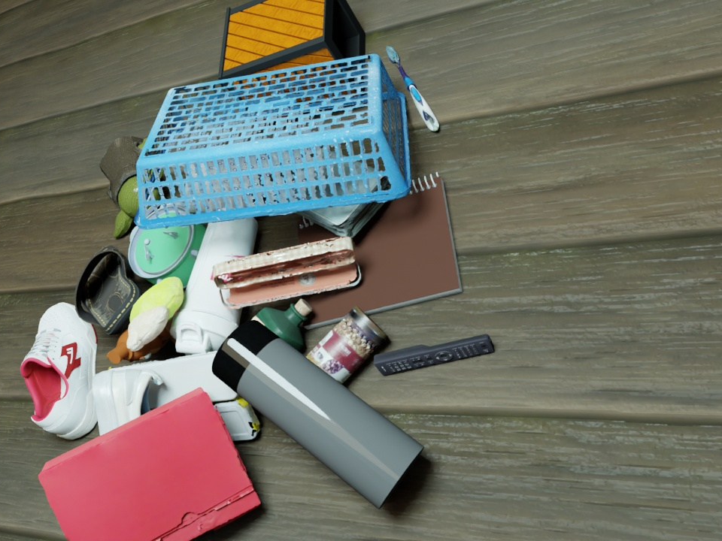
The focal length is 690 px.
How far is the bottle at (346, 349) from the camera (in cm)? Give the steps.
Edges: (371, 320), (323, 370)
Actual span across the line of sight ≈ 8.6 cm
Apparent span = √((371 − 323)² + (370 − 320)²) = 69 px
Distance = focal length × actual span ÷ apparent span = 690 × 8.6 ÷ 69 = 86.0 cm
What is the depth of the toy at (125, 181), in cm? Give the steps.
Edges: (125, 137), (114, 238)
Actual span across the line of sight ≈ 17.2 cm
Apparent span = √((125 − 114)² + (238 − 137)²) = 102 px
Distance = focal length × actual span ÷ apparent span = 690 × 17.2 ÷ 102 = 116.4 cm
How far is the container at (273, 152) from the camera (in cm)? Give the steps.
Edges: (137, 159), (407, 124)
Actual span across the line of sight ≈ 36.6 cm
Apparent span = √((407 − 137)² + (159 − 124)²) = 272 px
Distance = focal length × actual span ÷ apparent span = 690 × 36.6 ÷ 272 = 92.8 cm
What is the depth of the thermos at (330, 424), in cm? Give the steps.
Edges: (225, 339), (402, 476)
Actual span across the line of sight ≈ 25.2 cm
Apparent span = √((402 − 225)² + (476 − 339)²) = 224 px
Distance = focal length × actual span ÷ apparent span = 690 × 25.2 ÷ 224 = 77.6 cm
